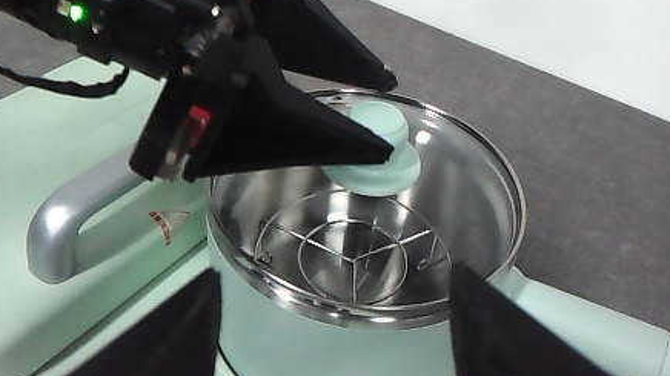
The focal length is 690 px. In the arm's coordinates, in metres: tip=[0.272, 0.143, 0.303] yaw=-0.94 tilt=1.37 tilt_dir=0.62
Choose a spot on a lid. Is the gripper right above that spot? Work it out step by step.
Lid: pixel (343, 249)
Where the gripper would land: below the image
Offset right in the image ~ 0.016 m
Offset up in the image ~ 0.196 m
Image right, in the arm's axes = (cos(yaw), sin(yaw)) = (cos(-0.94), sin(-0.94)) = (0.590, -0.808)
Image up, in the arm's axes = (-sin(yaw), cos(yaw)) = (0.808, 0.590)
Move = offset right * image right + offset up * image up = 0.016 * (0.590, -0.808) + 0.196 * (0.808, 0.590) = (0.168, 0.103) m
New position = tip + move = (0.272, 0.143) + (0.168, 0.103) = (0.440, 0.246) m
Distance to move = sqrt(0.168**2 + 0.103**2) = 0.197 m
Lined up (within 0.02 m)? 0.197 >= 0.02, so no
